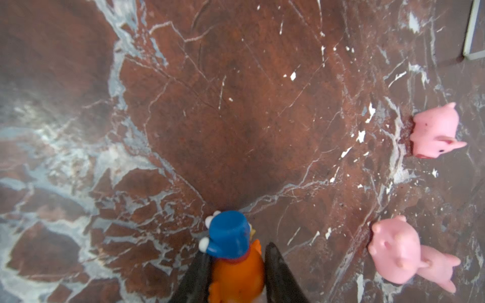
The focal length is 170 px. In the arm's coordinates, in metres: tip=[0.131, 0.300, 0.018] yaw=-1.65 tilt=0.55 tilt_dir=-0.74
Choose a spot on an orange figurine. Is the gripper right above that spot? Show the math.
Orange figurine: at (236, 273)
Spot straight below the gripper: (234, 250)
Gap right in the image: about -0.006 m
Gap up in the image: about 0.002 m
Image right, in the arm's axes = (cos(yaw), sin(yaw)) = (cos(-1.65), sin(-1.65)) = (-0.079, -0.997)
Image up, in the arm's axes = (-sin(yaw), cos(yaw)) = (0.997, -0.079)
Move = gap right * image right + gap up * image up = -0.006 * (-0.079, -0.997) + 0.002 * (0.997, -0.079) = (0.002, 0.006) m
Goal = tip + move = (0.131, 0.300) + (0.002, 0.006) = (0.133, 0.306) m
Distance to move = sqrt(0.002^2 + 0.006^2) = 0.006 m
Lined up (within 0.02 m)? 0.006 < 0.02, so yes
